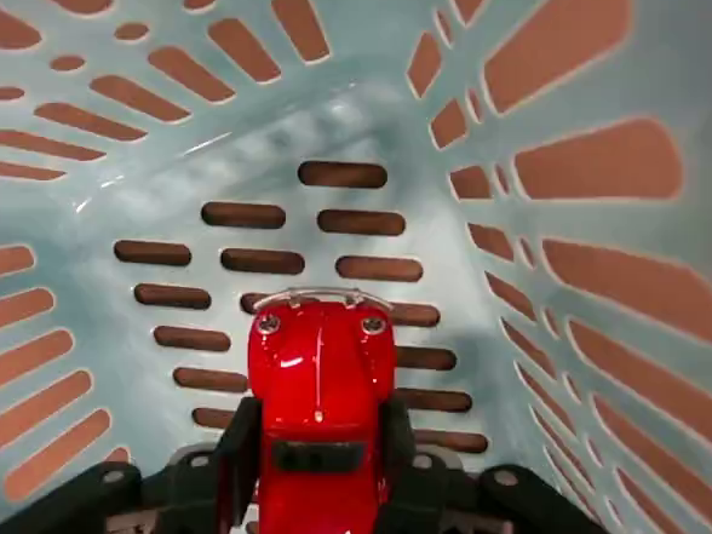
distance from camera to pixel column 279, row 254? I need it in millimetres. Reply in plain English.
In this image, the depth of pixel column 279, row 254 is roughly 208 mm.

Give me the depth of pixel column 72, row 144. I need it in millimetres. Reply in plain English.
The camera sees pixel column 72, row 144 at a depth of 165 mm.

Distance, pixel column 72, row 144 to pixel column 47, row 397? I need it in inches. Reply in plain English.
The estimated distance from pixel column 47, row 397 to pixel column 72, row 144 is 3.9 in.

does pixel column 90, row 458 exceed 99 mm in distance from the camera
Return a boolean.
True

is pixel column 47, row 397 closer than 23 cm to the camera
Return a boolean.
True

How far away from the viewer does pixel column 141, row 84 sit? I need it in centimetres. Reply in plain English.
Pixel column 141, row 84 is at a depth of 14.2 cm.

